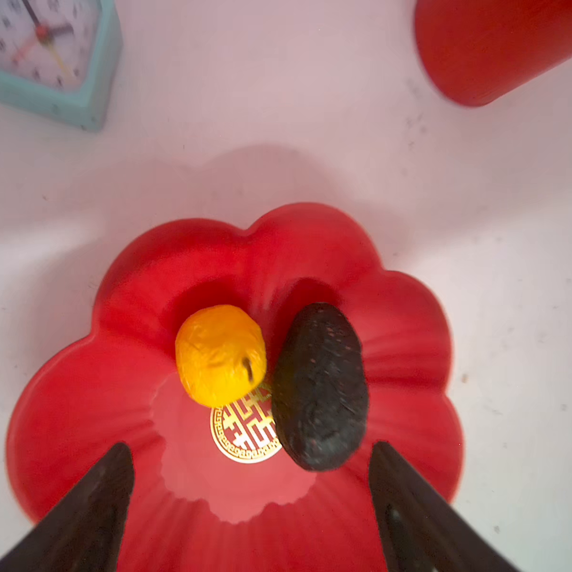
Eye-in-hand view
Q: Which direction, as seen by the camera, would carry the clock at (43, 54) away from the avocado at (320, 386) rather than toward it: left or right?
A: left
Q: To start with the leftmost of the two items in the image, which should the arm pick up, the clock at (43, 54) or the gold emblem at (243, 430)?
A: the clock
